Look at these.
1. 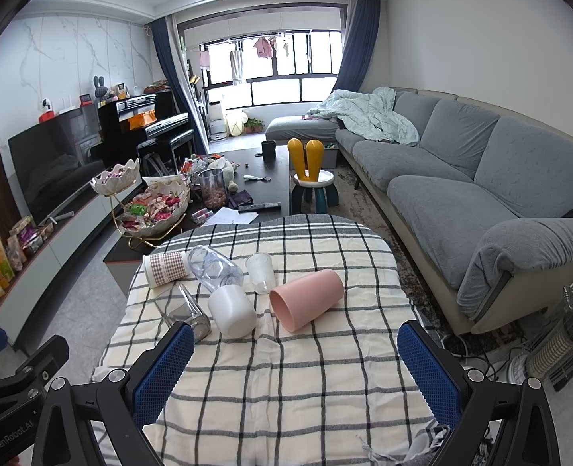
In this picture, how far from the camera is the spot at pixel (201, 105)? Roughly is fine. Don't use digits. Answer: Three hundred seventy-nine centimetres.
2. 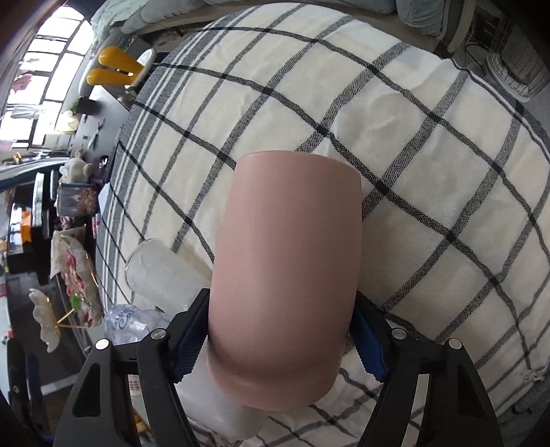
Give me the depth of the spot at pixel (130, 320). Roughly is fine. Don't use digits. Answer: Fifteen centimetres.
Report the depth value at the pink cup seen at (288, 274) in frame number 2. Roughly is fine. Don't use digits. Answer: Seven centimetres.
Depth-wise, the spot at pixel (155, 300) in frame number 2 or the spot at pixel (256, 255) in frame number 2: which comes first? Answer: The spot at pixel (256, 255) in frame number 2.
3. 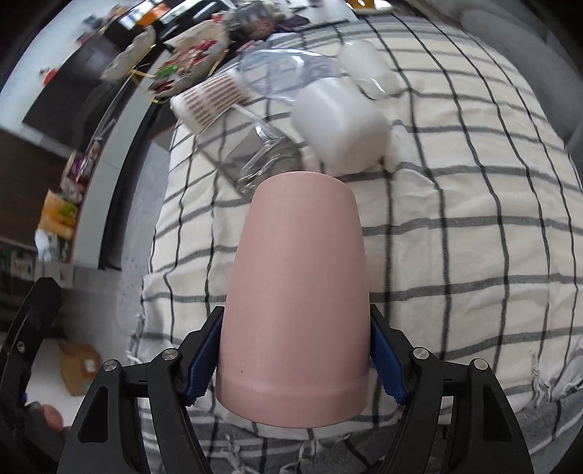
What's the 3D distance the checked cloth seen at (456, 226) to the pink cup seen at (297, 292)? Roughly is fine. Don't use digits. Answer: Fifteen centimetres.
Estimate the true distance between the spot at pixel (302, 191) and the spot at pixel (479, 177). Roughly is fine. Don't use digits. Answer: Seventeen centimetres.
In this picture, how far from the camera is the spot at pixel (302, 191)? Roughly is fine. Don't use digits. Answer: Ten centimetres.
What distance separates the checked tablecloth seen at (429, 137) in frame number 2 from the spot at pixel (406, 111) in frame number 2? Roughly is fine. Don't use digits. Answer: Two centimetres.
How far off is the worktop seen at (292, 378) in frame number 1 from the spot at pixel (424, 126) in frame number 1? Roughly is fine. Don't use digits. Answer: Two hundred twelve centimetres.
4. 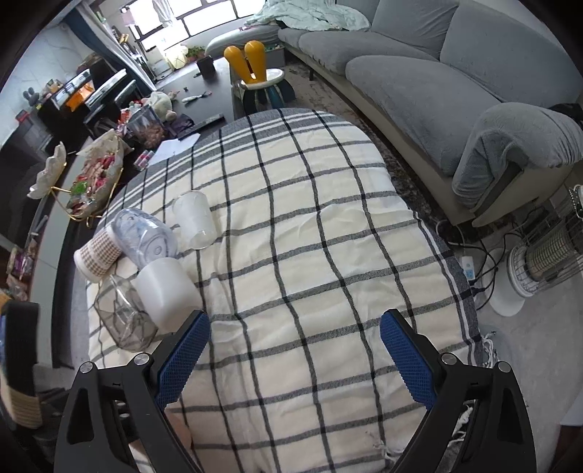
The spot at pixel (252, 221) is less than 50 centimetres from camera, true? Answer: Yep.
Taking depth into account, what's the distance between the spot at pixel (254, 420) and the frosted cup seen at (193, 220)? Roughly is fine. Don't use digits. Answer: Twenty-four centimetres.
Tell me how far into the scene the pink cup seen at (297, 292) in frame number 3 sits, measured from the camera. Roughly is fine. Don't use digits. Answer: Nine centimetres.
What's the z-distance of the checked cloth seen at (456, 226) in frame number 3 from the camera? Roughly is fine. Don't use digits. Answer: Fifteen centimetres.
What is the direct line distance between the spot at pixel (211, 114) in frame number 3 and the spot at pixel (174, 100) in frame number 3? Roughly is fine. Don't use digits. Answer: Six centimetres.
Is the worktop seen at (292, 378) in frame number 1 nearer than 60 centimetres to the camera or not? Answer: Yep.
